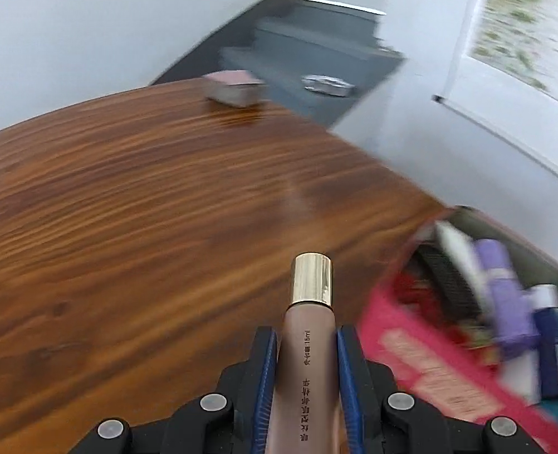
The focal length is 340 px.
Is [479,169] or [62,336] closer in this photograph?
[62,336]

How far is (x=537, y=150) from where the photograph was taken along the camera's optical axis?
2.931 feet

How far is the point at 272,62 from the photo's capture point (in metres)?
1.60

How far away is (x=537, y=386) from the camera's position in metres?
0.16

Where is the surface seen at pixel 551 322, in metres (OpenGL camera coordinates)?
(0.193, -0.066, -0.180)

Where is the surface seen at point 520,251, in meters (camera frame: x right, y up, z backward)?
(0.234, -0.020, -0.272)

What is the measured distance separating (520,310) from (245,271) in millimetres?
223

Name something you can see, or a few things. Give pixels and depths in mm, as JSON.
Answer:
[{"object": "small brown block", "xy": [233, 87], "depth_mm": 566}, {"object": "rose-gold cosmetic tube", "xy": [303, 434], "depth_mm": 84}, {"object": "red box", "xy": [453, 378], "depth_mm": 172}, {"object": "wooden table", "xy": [86, 239], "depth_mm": 298}]

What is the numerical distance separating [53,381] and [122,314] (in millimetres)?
78

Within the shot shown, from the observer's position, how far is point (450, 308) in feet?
0.67

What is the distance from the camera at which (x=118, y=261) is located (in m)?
0.28

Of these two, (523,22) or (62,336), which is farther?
(523,22)

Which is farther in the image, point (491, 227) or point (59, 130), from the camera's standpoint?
point (59, 130)

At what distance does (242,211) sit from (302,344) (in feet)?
0.83

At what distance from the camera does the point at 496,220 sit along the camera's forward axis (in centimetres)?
111.0

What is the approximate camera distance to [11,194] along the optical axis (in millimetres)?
341

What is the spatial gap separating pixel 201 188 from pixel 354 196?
0.585ft

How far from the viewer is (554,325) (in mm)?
178
